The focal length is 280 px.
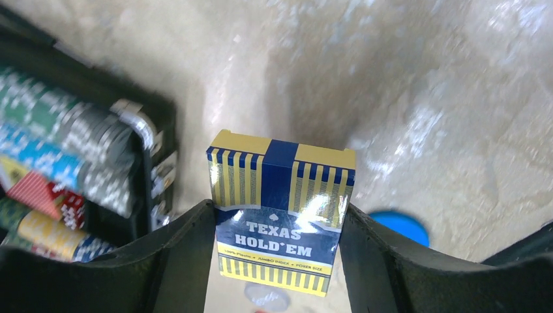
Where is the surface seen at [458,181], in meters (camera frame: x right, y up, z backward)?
(0.100, -0.012, -0.159)

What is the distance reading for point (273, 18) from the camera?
139 millimetres

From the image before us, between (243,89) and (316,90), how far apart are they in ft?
0.144

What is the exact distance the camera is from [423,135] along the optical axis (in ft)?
0.490

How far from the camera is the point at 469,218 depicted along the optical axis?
0.171m

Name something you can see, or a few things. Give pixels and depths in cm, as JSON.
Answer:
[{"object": "blue-and-yellow card deck", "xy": [282, 173], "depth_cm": 11.9}]

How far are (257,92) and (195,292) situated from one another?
4.29 inches

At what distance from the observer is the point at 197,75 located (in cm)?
17.2

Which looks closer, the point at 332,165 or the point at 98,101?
the point at 332,165

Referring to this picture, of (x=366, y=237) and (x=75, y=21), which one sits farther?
(x=75, y=21)

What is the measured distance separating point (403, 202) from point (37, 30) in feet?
0.874

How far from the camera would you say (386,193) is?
0.179 meters

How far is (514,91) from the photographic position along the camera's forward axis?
0.124 metres

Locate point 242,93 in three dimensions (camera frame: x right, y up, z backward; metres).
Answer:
(-0.024, 0.040, -0.169)

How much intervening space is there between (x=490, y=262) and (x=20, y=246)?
1.554ft

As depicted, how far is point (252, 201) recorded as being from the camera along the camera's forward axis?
131 mm

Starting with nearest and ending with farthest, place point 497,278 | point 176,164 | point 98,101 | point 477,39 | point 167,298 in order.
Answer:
point 497,278, point 167,298, point 477,39, point 98,101, point 176,164

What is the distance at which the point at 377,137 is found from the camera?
159mm
